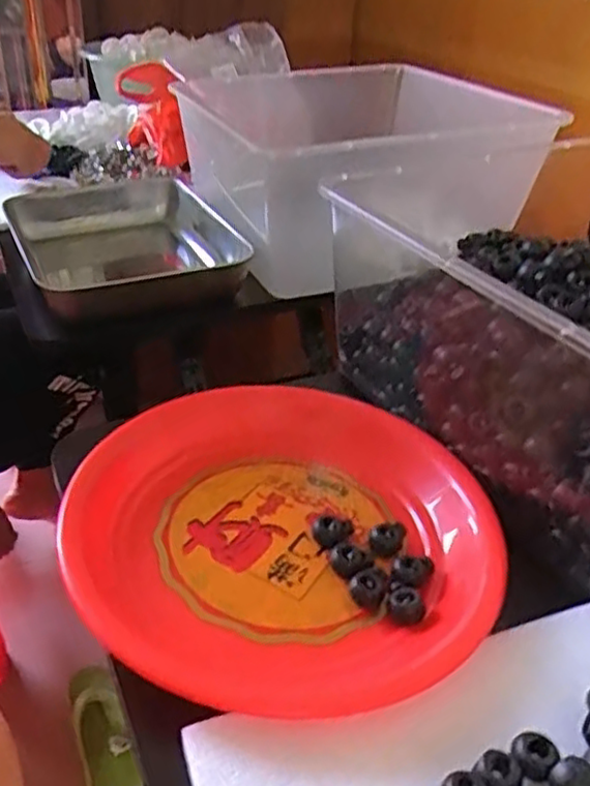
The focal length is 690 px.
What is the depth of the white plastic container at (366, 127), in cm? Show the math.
Endpoints: (186, 147), (571, 114)
Real size: about 40.5 cm
Size in pixels = sqrt((571 - 186)^2 + (147 - 114)^2) = 386 px
Distance from the camera = focal length * real size / size in pixels = 690 * 40.5 / 386 = 72.4 cm
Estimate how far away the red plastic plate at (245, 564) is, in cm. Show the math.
Endpoints: (56, 550), (507, 550)
Real size: about 24.7 cm
Size in pixels = 507 - 56 = 451 px
Distance from the camera = focal length * real size / size in pixels = 690 * 24.7 / 451 = 37.8 cm
